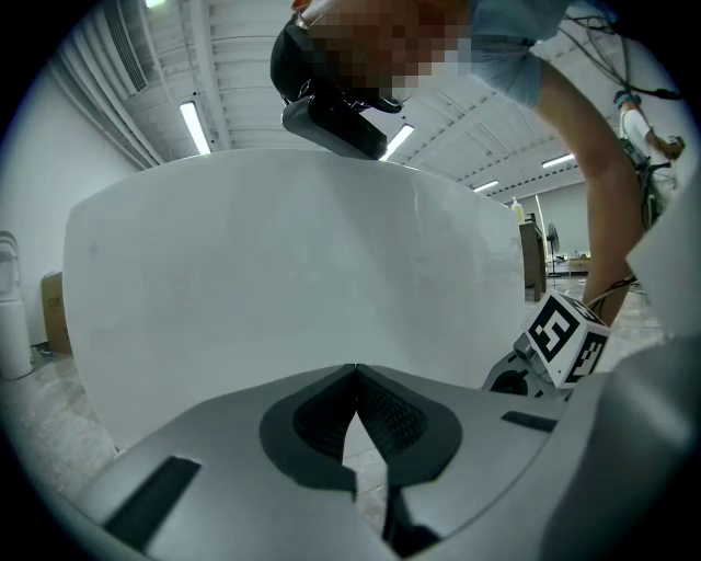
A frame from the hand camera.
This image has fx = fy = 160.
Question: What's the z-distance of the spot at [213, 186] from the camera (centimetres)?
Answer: Approximately 30.5 cm.

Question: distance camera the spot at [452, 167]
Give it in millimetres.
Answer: Approximately 3174 mm.

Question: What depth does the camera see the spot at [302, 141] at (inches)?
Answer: Approximately 93.2 in.

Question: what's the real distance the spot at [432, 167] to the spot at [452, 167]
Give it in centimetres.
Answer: Approximately 53.9 cm.

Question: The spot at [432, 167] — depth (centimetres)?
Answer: Approximately 326.9 cm.

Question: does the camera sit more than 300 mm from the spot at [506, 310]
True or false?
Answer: True.

